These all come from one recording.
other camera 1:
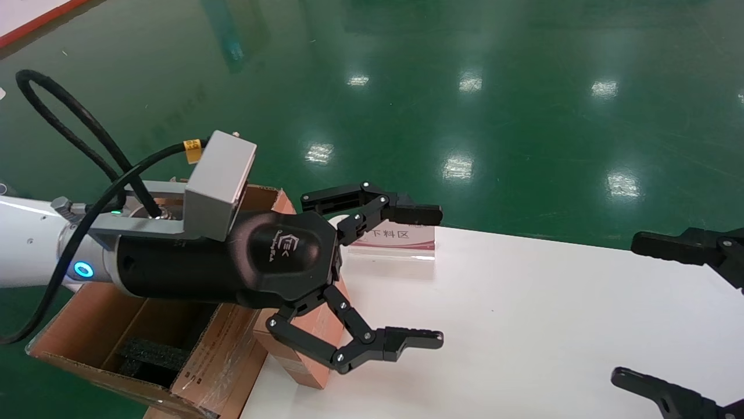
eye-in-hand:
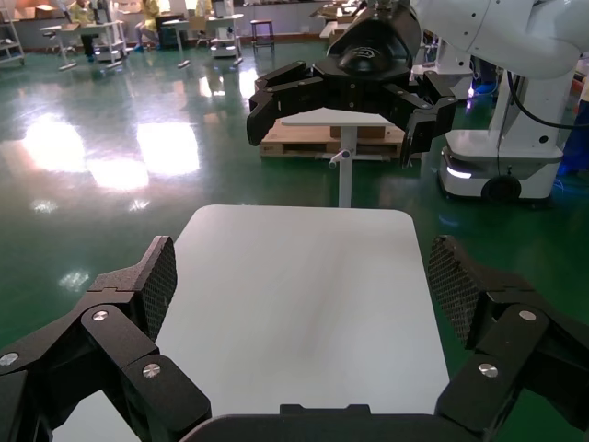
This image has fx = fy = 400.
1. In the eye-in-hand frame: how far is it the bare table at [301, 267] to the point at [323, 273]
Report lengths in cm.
About 4.7 centimeters
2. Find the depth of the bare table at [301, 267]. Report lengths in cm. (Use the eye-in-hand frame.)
About 81.3 centimeters
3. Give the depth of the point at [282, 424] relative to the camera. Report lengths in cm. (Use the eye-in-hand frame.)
About 7.1 centimeters
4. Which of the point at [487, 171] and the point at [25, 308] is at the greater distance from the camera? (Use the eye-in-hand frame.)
The point at [487, 171]
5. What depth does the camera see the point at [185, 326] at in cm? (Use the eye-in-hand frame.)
About 67.4 centimeters
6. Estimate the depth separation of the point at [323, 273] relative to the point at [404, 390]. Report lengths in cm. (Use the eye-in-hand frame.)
About 19.8 centimeters
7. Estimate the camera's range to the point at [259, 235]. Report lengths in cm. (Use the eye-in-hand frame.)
About 89.3 centimeters
